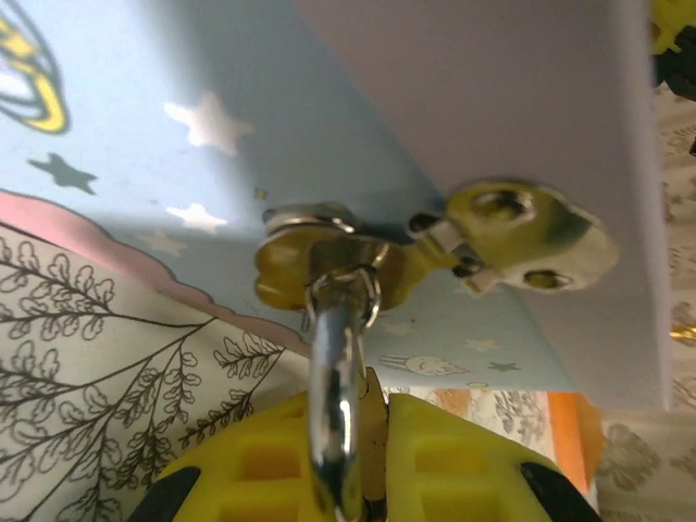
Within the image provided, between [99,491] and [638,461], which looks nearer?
[99,491]

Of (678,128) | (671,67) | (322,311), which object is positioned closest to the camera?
(322,311)

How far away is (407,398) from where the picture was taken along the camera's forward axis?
0.087 m

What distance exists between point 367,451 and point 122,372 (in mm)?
44

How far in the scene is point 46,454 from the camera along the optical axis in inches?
2.38

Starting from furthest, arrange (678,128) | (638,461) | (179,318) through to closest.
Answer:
(678,128) > (638,461) > (179,318)

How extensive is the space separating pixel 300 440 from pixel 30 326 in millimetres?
45

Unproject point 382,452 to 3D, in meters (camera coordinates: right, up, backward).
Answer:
(0.005, -0.032, -0.070)

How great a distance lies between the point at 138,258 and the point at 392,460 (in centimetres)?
5.0

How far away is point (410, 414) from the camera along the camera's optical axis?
0.080 meters

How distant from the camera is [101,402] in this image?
2.65 inches

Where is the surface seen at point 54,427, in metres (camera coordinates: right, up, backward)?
(-0.044, -0.025, -0.062)

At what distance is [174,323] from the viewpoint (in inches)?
3.12

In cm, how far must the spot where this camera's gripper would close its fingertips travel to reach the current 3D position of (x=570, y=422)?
27.7

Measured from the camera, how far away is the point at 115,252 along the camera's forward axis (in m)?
0.066

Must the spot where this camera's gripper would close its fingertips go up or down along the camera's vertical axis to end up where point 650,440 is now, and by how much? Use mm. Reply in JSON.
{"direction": "down", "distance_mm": 158}

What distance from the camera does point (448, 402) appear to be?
172 millimetres

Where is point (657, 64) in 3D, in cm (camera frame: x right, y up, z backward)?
(10.2, 6.6, -14.0)

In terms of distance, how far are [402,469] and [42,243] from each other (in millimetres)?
64

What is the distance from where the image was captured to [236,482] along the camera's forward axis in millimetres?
60

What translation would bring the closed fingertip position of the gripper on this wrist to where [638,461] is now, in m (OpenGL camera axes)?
(0.308, -0.181, -0.358)

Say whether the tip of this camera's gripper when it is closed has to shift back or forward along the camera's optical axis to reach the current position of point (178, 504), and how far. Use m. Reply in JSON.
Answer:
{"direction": "back", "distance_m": 0.038}

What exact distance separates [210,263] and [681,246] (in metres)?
0.565

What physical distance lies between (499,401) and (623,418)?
0.348m

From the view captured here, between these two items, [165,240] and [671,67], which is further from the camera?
[671,67]

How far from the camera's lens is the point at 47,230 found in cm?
6.2
